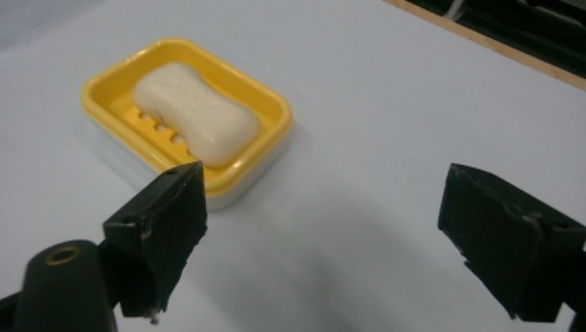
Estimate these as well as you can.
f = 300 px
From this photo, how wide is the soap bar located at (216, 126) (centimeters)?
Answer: 4
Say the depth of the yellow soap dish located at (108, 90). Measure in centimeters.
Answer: 21
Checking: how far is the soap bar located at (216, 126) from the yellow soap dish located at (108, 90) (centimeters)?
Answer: 9
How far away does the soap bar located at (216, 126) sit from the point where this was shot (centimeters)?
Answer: 19
